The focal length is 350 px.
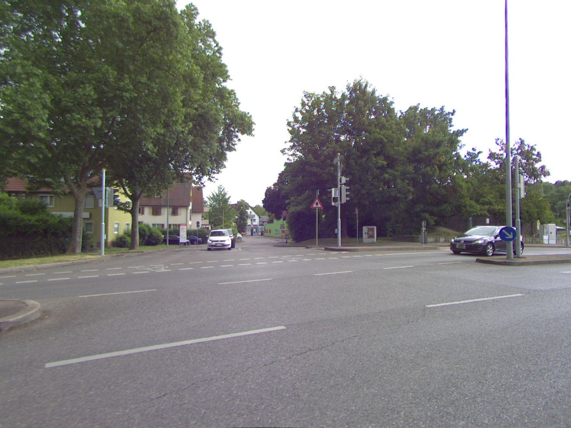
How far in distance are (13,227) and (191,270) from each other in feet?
77.3

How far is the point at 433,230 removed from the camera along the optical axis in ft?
106

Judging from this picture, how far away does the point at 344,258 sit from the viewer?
44.2 ft

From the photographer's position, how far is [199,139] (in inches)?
915

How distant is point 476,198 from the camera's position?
110ft

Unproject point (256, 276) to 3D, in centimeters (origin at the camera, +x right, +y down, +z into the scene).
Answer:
(-74, 153, 891)

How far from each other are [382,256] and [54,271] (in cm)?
1158

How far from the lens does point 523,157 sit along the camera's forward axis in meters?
35.9

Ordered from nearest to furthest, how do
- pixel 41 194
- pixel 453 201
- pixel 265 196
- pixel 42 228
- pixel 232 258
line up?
pixel 232 258 < pixel 42 228 < pixel 453 201 < pixel 41 194 < pixel 265 196

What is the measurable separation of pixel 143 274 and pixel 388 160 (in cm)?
2870

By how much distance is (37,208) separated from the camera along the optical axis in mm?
30901

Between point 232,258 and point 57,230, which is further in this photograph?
point 57,230

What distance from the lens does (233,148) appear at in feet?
98.4

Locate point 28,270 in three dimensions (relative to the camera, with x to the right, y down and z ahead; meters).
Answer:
(-7.92, 1.66, 10.43)

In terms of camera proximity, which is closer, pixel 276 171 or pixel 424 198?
pixel 424 198

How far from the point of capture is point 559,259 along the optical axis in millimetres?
14664

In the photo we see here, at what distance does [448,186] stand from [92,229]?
37.5 meters

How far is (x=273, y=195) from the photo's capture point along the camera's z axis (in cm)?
5799

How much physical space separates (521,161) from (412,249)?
28.1 metres

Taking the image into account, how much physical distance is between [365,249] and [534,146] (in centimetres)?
2844

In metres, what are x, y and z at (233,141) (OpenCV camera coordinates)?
(-4.32, -5.72, 28.72)

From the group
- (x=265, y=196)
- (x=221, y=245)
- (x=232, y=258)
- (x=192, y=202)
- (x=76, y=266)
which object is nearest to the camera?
(x=76, y=266)

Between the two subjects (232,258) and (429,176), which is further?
(429,176)
